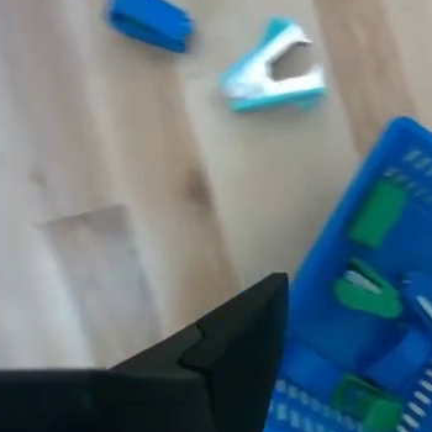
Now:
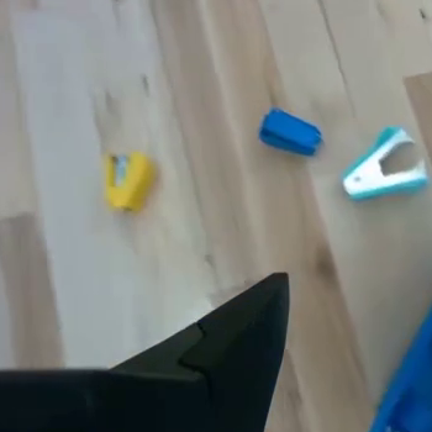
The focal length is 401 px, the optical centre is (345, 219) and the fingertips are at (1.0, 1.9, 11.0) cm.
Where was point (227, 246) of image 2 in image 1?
[66, 163]
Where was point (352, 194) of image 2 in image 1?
[233, 102]
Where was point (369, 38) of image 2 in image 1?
out of view
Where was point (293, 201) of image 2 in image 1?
[156, 109]
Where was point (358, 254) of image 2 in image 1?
[240, 176]
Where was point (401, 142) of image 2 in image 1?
[295, 42]
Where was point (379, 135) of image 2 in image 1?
[267, 28]
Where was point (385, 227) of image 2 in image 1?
[273, 144]
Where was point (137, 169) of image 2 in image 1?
out of view
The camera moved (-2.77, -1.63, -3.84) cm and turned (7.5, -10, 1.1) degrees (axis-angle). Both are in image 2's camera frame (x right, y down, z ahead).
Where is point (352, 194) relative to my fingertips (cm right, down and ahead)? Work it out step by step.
Same point in image 1: (233, 102)
Lens distortion: small
Without the rotation = (233, 102) rotated by (-7.5, 10, -1.1) degrees = (306, 161)
Parallax in x = 306 - 352 = -46 px
Pixels from centre = 306 - 345 = -39 px
Depth = (focal length × move right - pixels from centre × move ahead) / parallax = (401 × (-2.77) - (-39) × (-3.84)) / (-46) = (-1110.77 - 149.76) / (-46) = -1260.53 / (-46) = 27.4 cm
Right of the camera = (x - centre x) × depth / focal length = (352 - 345) × 27.4 / 401 = 0.5 cm
Down from the camera = (y - centre y) × depth / focal length = (194 - 219) × 27.4 / 401 = -1.7 cm
From the fingertips = (right, down, depth) - fingertips = (0.5, -1.7, 27.4) - (1.0, 1.9, 11.0) = (-0.5, -3.6, 16.4) cm
Between the fingers? no
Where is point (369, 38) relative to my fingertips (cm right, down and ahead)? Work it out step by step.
Same point in image 1: out of view, so can't triangulate
Depth ≈ 30.3 cm
Right of the camera = (x - centre x) × depth / focal length = (369 - 345) × 30.3 / 401 = 1.8 cm
Down from the camera = (y - centre y) × depth / focal length = (38 - 219) × 30.3 / 401 = -13.7 cm
From the fingertips = (right, down, depth) - fingertips = (1.8, -13.7, 30.3) - (1.0, 1.9, 11.0) = (0.8, -15.6, 19.3) cm
Between the fingers? no
